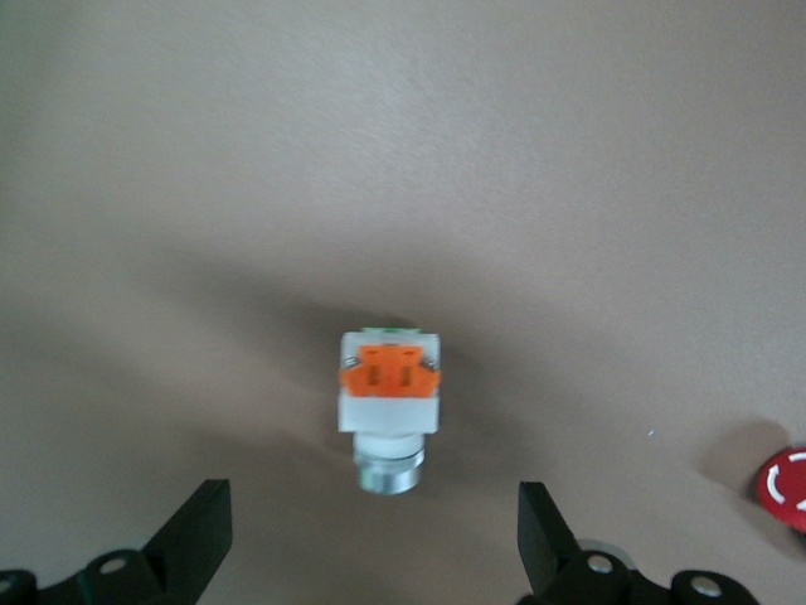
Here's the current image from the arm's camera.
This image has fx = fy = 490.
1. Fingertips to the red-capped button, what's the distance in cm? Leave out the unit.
18.9
